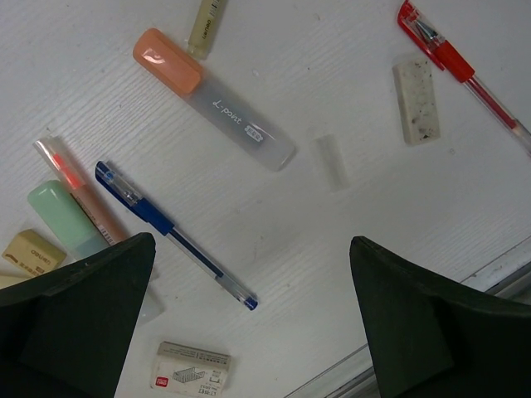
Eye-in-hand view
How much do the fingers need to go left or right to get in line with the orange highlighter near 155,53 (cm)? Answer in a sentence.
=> With respect to the gripper tips, the lateral displacement of the orange highlighter near 155,53 is 5.9 centimeters left.
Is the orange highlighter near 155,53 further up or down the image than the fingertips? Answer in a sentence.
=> In the image, the orange highlighter near 155,53 appears further up.
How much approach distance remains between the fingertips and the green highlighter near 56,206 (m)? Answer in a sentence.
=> Along the tool axis, the green highlighter near 56,206 sits beyond the tool tip by 0.049 meters.
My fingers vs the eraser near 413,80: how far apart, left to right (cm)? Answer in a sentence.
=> Measured left/right from the fingertips, the eraser near 413,80 sits 10.3 centimeters right.
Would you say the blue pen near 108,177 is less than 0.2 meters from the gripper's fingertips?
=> Yes.
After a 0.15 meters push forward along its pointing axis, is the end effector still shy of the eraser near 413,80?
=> No.
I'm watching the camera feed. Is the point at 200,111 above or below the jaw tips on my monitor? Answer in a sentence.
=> The point at 200,111 appears above the jaw tips in the picture.
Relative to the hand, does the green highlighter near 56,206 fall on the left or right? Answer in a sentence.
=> The green highlighter near 56,206 is positioned to the gripper's left.
